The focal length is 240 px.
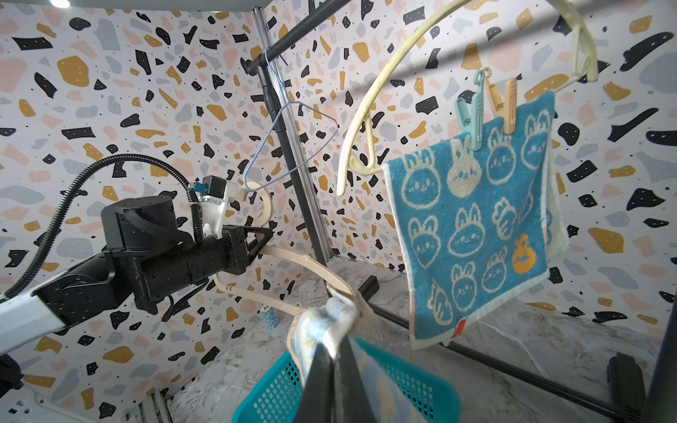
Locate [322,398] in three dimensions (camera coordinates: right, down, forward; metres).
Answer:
(-0.003, 0.047, 0.063)

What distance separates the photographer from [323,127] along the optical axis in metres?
0.873

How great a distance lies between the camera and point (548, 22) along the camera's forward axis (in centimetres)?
43.1

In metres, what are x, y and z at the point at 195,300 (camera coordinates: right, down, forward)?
(-0.443, 0.269, 0.760)

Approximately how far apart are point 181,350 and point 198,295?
159 mm

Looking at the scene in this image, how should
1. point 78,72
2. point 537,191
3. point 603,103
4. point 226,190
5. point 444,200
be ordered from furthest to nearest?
point 78,72, point 603,103, point 226,190, point 537,191, point 444,200

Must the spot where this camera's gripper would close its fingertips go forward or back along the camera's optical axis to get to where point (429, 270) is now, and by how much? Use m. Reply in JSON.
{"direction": "forward", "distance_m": 0.203}

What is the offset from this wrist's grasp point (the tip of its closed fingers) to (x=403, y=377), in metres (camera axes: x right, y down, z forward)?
(0.135, 0.251, 0.362)

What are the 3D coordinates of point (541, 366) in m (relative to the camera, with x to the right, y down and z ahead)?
(0.424, 0.296, 0.482)

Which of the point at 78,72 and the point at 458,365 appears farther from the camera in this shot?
the point at 78,72

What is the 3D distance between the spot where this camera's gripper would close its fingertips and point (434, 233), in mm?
231

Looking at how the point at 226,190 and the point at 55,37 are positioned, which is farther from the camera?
the point at 55,37

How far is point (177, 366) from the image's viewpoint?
72.8 cm

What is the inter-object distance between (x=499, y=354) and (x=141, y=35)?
1.173m

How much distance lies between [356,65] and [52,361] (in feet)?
3.411

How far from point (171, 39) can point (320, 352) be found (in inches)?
36.72

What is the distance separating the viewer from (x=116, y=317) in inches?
24.71

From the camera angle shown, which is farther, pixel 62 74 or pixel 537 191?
pixel 62 74

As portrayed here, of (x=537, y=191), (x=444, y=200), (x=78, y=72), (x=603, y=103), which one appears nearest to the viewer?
(x=444, y=200)

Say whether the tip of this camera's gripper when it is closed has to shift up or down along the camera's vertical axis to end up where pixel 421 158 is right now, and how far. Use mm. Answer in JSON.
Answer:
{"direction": "up", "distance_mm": 105}

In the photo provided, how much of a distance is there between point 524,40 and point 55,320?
853mm

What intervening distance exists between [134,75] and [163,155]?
20.6 centimetres

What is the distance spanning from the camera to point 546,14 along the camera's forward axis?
0.430m

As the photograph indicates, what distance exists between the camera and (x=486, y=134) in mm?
272

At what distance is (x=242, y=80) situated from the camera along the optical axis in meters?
0.838

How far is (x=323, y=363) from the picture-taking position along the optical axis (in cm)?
7.6

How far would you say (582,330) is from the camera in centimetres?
51.8
